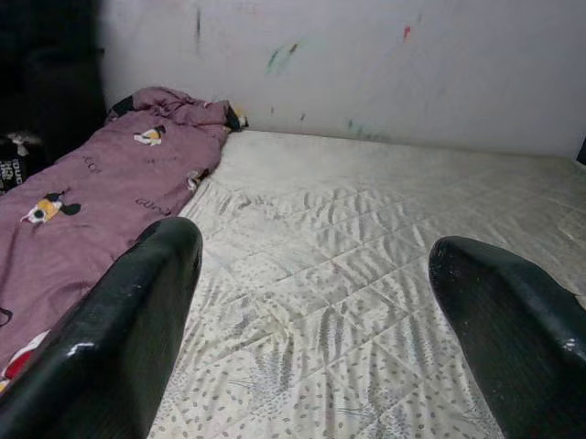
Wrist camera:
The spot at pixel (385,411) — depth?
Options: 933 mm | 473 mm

473 mm

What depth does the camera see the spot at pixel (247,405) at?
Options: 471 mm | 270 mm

471 mm

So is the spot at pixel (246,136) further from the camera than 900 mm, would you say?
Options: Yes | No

Yes

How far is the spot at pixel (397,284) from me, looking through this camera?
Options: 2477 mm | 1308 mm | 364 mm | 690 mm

690 mm

